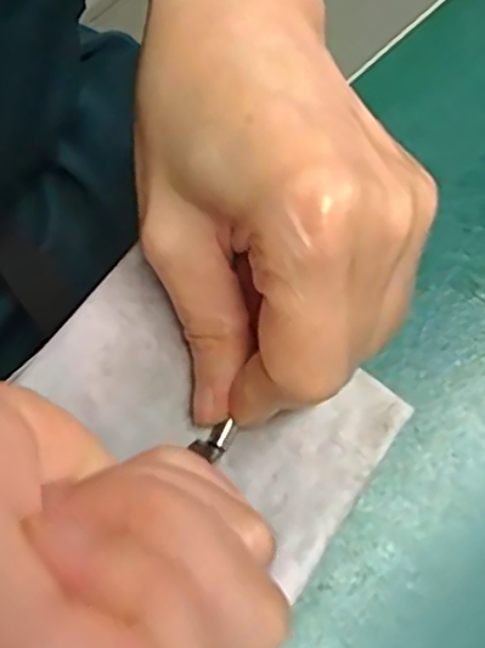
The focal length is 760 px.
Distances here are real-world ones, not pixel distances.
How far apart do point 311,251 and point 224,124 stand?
0.036 m

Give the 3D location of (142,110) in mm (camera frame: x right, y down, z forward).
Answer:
(-24, -52, 186)

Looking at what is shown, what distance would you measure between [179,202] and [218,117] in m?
0.023

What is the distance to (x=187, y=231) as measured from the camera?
0.182 meters

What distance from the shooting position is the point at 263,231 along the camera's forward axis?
0.156m

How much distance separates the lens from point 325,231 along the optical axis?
152mm

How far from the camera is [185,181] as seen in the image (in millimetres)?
172

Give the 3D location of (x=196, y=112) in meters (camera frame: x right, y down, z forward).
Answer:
(-0.010, -0.047, 0.171)

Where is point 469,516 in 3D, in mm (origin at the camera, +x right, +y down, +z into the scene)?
(60, 51, 202)

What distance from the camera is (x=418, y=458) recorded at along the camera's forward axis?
204 mm

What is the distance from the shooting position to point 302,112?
166mm

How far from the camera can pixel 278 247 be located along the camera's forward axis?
155mm

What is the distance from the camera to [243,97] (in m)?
0.167

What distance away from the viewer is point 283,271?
0.155 m
